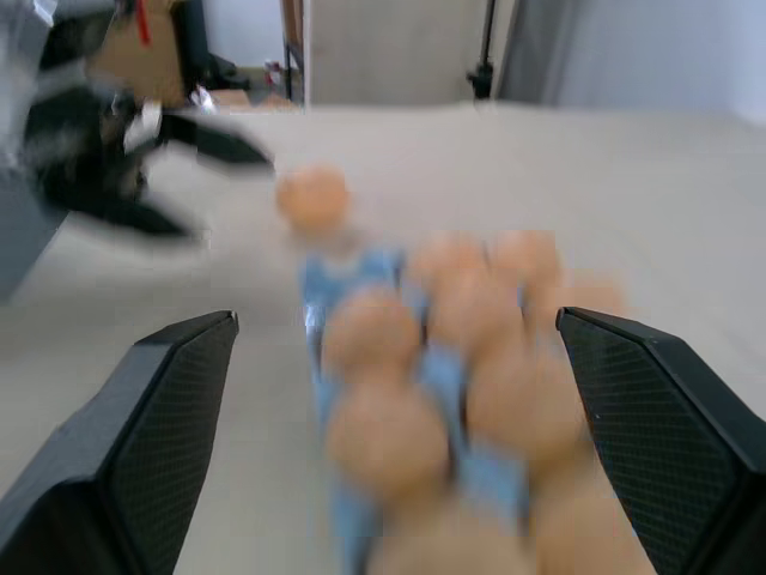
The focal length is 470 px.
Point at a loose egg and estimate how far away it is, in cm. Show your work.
Location: (314, 198)
Endpoints: (281, 212), (349, 195)
Apparent span = √((349 - 281)² + (212 - 195)²) = 70 px
True span ≈ 5.0 cm
Distance = focal length · true span / apparent span = 470 · 5.0 / 70 = 33.6 cm
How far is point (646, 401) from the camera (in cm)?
7.1
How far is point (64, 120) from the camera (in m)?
0.221
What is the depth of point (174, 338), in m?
0.078
